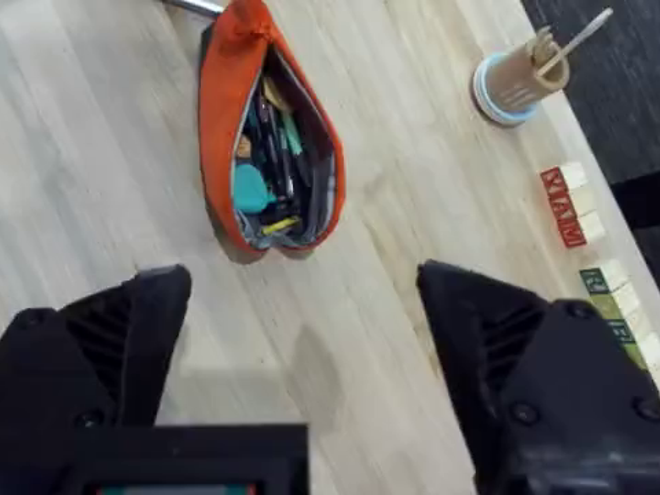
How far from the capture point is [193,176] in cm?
44.8

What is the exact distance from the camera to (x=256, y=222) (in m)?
0.434

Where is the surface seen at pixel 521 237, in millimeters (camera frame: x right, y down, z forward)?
(209, -12, 565)

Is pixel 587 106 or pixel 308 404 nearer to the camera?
pixel 308 404

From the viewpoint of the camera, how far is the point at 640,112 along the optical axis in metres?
1.916

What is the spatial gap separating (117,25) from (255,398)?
0.357 metres

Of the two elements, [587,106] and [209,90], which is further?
[587,106]

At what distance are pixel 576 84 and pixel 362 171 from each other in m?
1.636

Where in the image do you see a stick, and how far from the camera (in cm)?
(574,44), 50.9 cm

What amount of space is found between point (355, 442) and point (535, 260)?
0.915ft

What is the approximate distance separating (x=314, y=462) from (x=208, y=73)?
35.3 centimetres

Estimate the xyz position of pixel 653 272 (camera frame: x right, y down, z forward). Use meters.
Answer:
(1.121, 0.088, 1.817)

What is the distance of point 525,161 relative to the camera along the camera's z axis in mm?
582

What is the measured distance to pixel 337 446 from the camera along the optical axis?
46.1 cm

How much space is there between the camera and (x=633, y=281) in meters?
0.607

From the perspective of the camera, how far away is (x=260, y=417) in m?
0.441

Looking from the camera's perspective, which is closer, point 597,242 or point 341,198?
point 341,198

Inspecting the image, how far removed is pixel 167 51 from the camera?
45.5 centimetres
